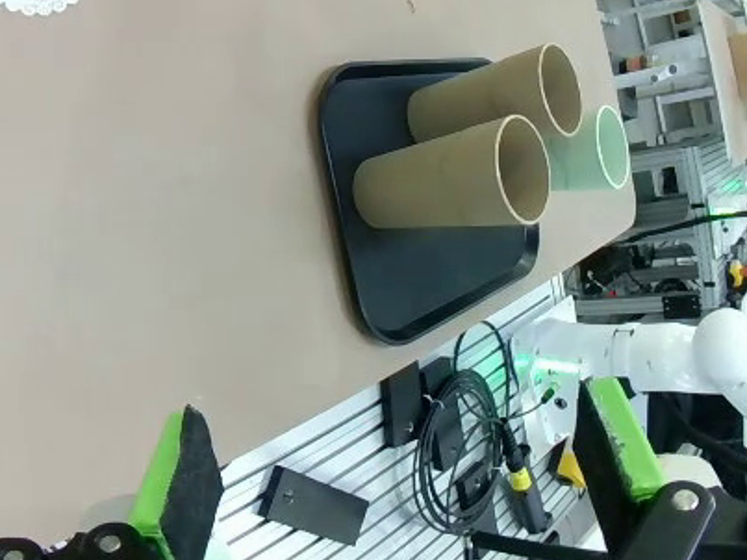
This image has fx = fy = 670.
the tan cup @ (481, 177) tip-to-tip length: 16.7 cm.
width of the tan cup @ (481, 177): 7.1 cm.
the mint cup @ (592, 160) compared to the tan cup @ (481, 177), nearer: The tan cup.
